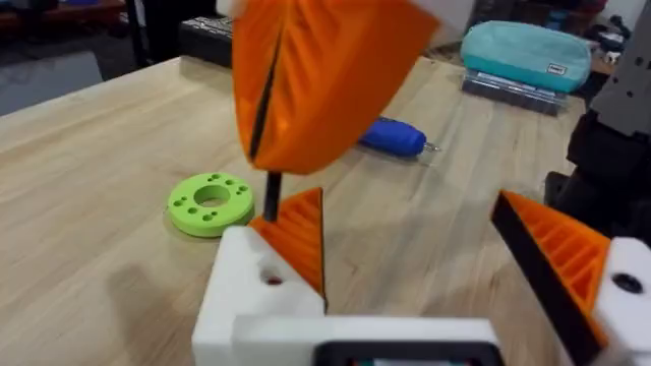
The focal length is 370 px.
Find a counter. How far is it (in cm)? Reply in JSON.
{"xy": [92, 183], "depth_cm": 42.1}
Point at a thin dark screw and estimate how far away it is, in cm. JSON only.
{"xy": [272, 195], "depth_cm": 12.0}
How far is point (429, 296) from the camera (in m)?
0.35
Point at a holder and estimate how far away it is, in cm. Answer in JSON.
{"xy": [232, 209], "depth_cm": 38.2}
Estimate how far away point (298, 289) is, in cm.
14.9
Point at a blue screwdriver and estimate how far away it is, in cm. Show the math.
Pixel: (395, 136)
Edge pixels: (394, 156), (404, 123)
Apparent span = √((404 - 394)² + (156 - 123)²) = 34 px
Real span ≈ 4.8 cm
Depth = focal length × real span / apparent span = 370 × 4.8 / 34 = 52.2 cm
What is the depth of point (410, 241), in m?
0.41
